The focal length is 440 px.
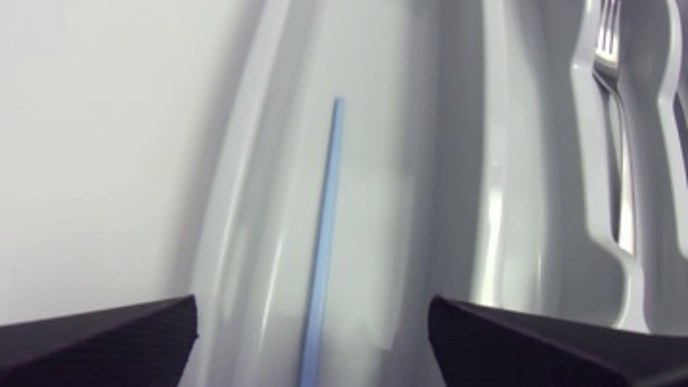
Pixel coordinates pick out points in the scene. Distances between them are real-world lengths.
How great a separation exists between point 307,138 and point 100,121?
99mm

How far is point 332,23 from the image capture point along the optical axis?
0.21 m

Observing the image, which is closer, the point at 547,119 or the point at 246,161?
the point at 246,161

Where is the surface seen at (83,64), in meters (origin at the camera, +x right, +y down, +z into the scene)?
(-0.134, -0.068, 0.189)

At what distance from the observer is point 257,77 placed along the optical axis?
0.448 ft

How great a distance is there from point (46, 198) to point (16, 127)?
0.05 metres

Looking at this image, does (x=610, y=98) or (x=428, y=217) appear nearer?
(x=428, y=217)

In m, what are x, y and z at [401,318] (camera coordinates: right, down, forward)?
(0.023, 0.048, 0.163)

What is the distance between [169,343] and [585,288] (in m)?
0.15

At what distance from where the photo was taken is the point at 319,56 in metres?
0.20

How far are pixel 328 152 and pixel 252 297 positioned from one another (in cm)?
6.9

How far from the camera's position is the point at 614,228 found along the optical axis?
0.19 m

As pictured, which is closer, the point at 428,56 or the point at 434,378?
the point at 434,378

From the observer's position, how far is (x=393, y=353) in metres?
0.16

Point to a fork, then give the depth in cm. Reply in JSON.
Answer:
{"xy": [608, 79], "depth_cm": 22.2}

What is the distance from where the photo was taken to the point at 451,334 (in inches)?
3.64

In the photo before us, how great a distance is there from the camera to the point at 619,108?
0.701 ft

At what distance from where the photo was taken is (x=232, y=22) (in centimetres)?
20.7
